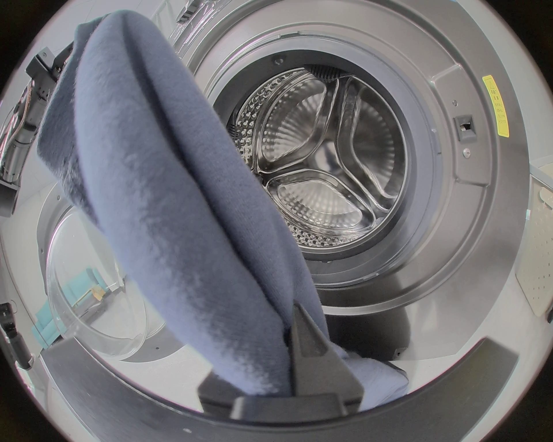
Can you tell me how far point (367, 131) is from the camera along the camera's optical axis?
314 mm

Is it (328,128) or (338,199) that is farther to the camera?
(338,199)

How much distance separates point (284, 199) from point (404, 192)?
0.422 metres

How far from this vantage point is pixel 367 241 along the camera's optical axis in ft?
0.676

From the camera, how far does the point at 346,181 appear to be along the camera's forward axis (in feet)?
1.278

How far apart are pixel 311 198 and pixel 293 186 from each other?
0.078m

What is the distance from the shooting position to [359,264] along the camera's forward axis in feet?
0.564

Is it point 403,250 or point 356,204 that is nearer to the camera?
point 403,250

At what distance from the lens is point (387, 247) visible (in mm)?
141

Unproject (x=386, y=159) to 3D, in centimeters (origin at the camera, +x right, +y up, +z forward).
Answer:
(29.0, 16.2, 32.5)

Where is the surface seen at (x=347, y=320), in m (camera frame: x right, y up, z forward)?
(0.121, -0.171, 0.211)

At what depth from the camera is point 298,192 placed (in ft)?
1.666

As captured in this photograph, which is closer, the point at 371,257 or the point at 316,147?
the point at 371,257

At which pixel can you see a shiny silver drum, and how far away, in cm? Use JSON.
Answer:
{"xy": [323, 172], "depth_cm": 41.1}

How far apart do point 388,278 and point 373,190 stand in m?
0.294

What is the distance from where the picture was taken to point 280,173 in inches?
19.32

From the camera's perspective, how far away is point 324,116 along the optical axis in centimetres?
33.9

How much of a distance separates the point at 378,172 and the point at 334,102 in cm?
22.1
